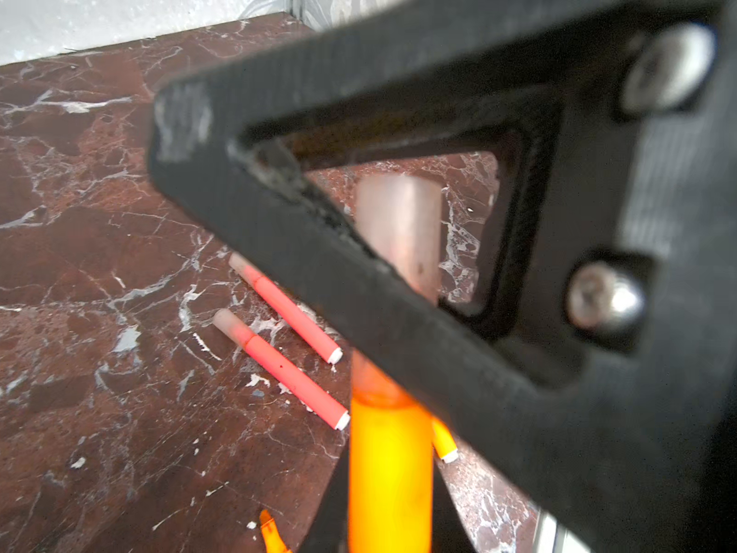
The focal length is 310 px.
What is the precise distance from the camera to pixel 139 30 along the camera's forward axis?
501mm

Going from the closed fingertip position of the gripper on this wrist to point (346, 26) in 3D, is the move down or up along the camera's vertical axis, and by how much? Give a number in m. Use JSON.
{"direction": "up", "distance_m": 0.080}

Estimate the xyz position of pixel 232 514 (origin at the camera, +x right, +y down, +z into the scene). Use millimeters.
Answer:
(-87, 144, 207)

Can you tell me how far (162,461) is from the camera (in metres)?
0.216

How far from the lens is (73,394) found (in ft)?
0.747

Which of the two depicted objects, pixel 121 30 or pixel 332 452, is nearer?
pixel 332 452

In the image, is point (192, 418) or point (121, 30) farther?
point (121, 30)

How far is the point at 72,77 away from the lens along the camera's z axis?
0.401m

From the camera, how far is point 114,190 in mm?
325

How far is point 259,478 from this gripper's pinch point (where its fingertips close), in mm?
169

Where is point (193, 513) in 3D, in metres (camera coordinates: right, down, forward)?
(-0.110, 0.140, 0.205)

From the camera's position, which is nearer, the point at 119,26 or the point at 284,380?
the point at 284,380

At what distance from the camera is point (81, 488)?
202 millimetres

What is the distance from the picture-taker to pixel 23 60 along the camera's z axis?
1.333 feet

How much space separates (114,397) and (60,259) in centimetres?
13.0

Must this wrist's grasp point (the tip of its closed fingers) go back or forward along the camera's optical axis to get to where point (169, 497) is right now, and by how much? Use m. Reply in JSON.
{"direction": "forward", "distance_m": 0.113}

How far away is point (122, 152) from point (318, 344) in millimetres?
299

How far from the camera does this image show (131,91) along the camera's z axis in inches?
16.13

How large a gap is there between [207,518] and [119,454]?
0.070 meters

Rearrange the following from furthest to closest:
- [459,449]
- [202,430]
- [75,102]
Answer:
1. [75,102]
2. [459,449]
3. [202,430]

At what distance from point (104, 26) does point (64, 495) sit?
564mm

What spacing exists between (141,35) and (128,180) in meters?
0.322

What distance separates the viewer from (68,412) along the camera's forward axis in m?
0.222

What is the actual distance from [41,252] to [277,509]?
0.901ft

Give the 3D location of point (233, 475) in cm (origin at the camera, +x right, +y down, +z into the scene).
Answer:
(-9.1, 12.7, 21.8)

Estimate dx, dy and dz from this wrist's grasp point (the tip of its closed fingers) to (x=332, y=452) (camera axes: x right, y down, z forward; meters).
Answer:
(-0.032, 0.073, 0.142)

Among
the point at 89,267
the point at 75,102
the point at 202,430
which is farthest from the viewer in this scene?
the point at 75,102
